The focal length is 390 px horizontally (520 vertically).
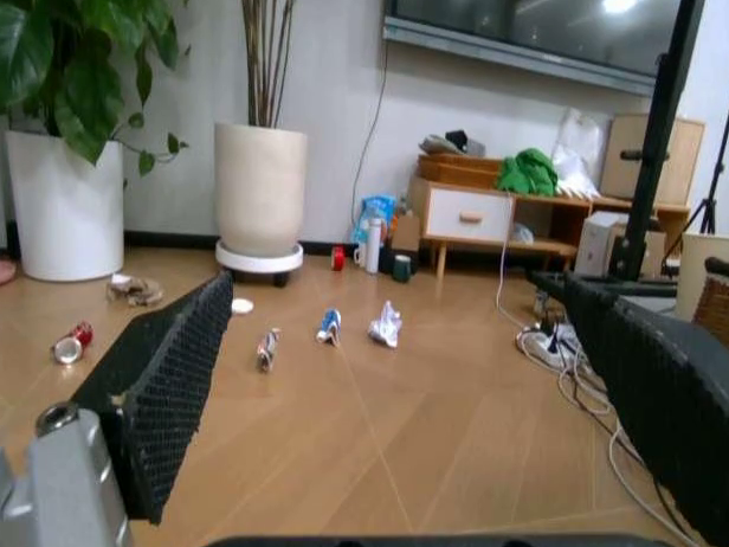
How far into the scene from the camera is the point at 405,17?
2.015 metres

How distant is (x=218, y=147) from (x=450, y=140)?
119.6 centimetres

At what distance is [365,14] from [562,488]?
190.6 centimetres

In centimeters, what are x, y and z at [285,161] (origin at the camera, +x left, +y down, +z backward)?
(32.9, -34.9, -158.0)

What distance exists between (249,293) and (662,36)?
274.7 cm

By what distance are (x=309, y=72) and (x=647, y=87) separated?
7.044 ft

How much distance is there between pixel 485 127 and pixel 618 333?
97.14 inches

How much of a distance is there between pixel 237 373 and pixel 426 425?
0.536 metres

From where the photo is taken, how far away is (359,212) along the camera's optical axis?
2.245 metres

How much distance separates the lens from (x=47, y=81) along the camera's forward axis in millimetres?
1298

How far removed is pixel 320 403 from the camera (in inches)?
39.23

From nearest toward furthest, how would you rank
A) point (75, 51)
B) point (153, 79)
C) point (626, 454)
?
point (626, 454) < point (75, 51) < point (153, 79)

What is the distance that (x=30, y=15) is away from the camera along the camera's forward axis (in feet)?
3.908

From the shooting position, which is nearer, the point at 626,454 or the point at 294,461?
the point at 294,461

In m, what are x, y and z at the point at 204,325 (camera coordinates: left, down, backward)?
(0.038, 0.009, -0.090)

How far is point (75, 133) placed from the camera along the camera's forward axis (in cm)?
131.3

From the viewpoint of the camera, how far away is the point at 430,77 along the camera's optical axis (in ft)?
7.275

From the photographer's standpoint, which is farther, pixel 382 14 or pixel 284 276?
pixel 382 14

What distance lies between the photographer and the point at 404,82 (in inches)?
85.90

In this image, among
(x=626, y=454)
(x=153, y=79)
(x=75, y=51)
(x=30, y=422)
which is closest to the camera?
(x=30, y=422)

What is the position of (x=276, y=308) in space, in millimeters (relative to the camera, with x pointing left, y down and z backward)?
(350, 104, -1500)

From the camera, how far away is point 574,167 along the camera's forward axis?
96.64 inches

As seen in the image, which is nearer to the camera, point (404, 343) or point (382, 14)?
point (404, 343)
